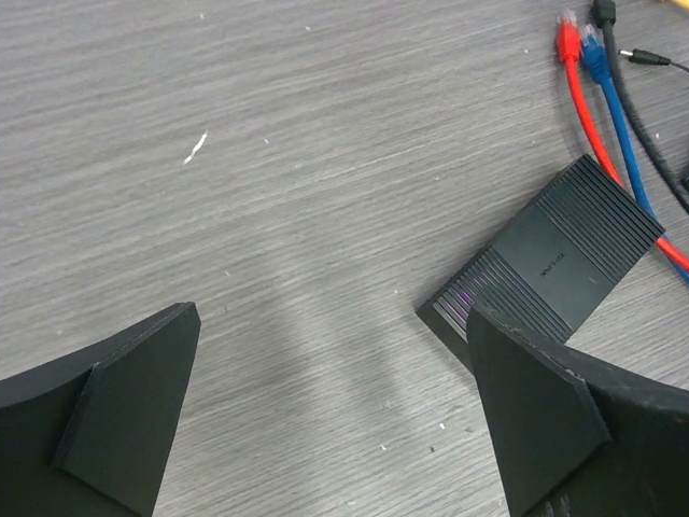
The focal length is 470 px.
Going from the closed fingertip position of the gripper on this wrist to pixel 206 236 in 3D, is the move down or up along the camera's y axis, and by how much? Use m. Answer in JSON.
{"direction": "up", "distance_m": 0.031}

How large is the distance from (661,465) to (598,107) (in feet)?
1.057

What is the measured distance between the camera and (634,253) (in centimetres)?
26.8

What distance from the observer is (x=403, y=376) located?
260 mm

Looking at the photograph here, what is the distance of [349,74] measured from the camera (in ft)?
1.000

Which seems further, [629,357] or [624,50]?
[624,50]

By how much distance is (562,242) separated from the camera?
0.864 feet

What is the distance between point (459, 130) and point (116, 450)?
0.890 ft

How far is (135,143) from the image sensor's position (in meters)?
0.275

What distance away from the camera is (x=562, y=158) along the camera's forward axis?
1.012ft

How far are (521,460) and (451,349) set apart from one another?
157mm

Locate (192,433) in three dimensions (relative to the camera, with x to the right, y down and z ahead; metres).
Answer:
(-0.079, 0.091, 0.239)

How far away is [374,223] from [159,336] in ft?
0.588

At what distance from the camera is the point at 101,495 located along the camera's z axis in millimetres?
90

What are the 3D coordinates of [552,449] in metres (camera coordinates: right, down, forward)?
(0.042, 0.038, 0.092)

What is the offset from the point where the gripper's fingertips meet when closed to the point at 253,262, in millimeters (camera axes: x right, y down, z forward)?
(-47, -16, 117)

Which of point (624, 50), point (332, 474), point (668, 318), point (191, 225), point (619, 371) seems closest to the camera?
point (619, 371)

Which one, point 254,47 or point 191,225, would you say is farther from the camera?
point 254,47

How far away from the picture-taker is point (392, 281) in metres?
0.273

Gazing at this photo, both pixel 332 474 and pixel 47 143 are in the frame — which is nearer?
pixel 332 474

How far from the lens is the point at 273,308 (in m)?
0.261

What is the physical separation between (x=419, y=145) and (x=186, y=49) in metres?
0.161

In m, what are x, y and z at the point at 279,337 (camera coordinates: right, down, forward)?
(-0.036, 0.044, 0.257)

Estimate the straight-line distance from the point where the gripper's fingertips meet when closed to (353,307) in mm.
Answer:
118

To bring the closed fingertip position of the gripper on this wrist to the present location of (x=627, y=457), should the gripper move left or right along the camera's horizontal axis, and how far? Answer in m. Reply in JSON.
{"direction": "right", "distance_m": 0.047}

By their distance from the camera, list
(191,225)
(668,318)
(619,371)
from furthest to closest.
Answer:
(668,318), (191,225), (619,371)

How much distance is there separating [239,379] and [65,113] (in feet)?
0.622
